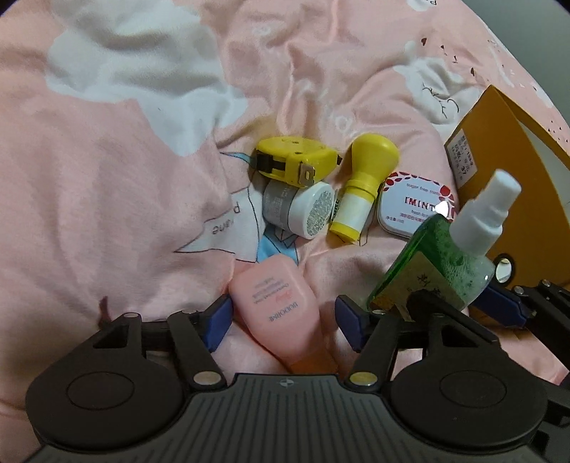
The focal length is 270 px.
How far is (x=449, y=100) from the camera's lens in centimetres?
27.4

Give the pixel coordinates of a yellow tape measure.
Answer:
(295,160)

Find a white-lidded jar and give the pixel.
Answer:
(299, 208)

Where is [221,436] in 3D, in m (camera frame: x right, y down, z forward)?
(-0.013, 0.041, 0.042)

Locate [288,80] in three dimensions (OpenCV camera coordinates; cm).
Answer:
(0.2, -12.3, 18.2)

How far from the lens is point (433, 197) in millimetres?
174

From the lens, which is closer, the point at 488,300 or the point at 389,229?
the point at 488,300

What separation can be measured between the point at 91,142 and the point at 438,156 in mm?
262

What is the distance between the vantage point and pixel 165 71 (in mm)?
121

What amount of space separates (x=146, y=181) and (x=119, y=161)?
0.57 inches

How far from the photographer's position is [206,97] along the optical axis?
0.15 metres

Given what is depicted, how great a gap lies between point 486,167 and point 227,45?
0.813 feet

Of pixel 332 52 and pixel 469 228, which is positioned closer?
pixel 469 228

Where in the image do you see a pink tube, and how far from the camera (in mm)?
(275,306), 133 mm

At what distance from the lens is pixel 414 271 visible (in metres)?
0.12

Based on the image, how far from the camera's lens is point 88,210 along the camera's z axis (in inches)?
2.96

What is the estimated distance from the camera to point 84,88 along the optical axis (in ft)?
0.27

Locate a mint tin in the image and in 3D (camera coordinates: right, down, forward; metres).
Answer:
(418, 203), at (0.095, -0.025, 0.175)

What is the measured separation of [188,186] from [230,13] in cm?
14.1

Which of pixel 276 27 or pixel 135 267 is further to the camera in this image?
pixel 276 27

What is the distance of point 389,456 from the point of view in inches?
1.39
